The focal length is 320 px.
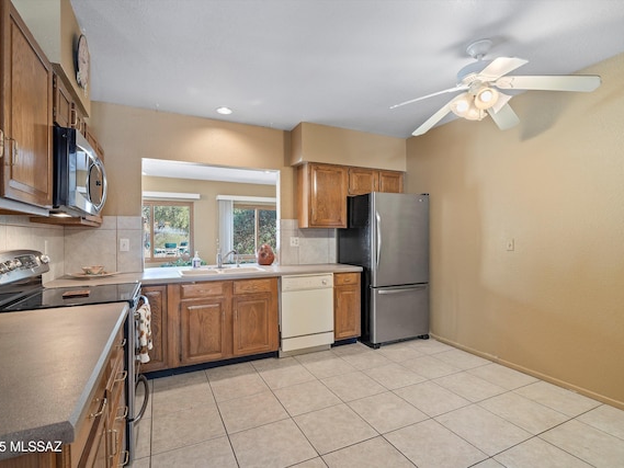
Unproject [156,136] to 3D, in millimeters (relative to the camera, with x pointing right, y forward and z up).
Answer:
(-1545, 3174, 970)

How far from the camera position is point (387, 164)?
13.2ft

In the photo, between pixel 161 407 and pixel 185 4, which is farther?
pixel 161 407

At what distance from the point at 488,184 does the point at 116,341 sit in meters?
3.22

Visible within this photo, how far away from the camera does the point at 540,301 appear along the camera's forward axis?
265 centimetres

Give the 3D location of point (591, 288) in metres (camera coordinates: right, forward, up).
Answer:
(2.09, 2.33, -0.41)

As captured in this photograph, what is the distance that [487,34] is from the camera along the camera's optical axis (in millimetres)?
1977

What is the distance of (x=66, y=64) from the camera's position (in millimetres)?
1657

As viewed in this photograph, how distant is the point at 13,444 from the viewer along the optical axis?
58cm

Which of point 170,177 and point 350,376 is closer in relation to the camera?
point 350,376

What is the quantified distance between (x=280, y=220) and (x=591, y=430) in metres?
3.11

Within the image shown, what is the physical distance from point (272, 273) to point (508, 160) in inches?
96.5

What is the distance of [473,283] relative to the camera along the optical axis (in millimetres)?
3231

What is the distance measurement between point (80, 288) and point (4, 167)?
1.32 metres

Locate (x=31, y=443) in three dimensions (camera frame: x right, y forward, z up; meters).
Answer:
(-0.52, 0.59, -0.39)

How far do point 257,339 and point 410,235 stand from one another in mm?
1991

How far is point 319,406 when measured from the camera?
2.26 m

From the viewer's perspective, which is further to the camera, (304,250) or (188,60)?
(304,250)

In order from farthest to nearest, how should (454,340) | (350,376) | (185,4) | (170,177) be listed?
(170,177) > (454,340) > (350,376) > (185,4)

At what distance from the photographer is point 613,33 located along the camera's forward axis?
6.41 ft

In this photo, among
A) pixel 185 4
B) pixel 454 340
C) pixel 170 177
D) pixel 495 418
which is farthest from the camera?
pixel 170 177

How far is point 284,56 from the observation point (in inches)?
88.4

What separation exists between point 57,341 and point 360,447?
5.27 feet
